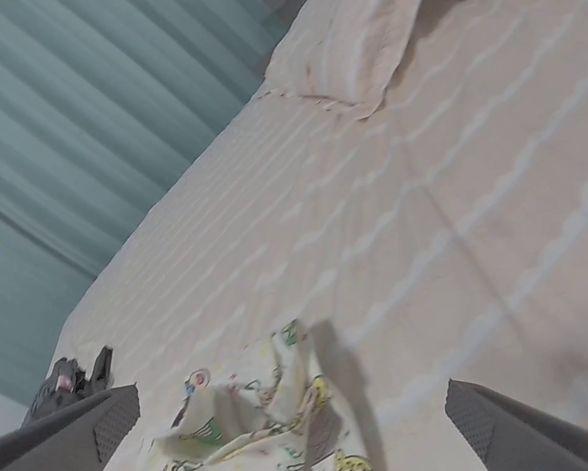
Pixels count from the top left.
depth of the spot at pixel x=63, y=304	167.8 cm.
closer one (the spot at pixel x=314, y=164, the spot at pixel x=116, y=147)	The spot at pixel x=314, y=164.
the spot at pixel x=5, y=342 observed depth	164.2 cm.
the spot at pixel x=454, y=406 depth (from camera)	8.5 cm.
